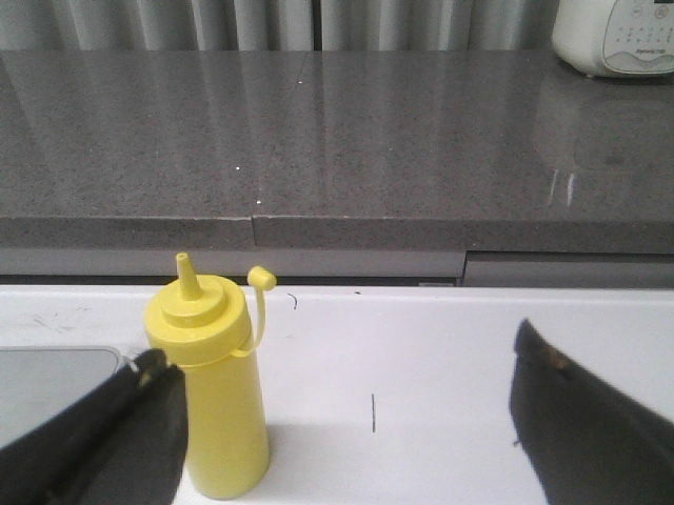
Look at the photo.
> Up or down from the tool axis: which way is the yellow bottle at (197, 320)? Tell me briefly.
The gripper should go down.
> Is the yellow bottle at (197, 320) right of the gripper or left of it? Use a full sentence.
With the gripper as reference, the yellow bottle at (197, 320) sits to the left.
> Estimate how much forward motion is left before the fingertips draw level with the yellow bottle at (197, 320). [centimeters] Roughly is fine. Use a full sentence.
The forward distance from the fingertips along the tool axis to the yellow bottle at (197, 320) is 16 centimeters.
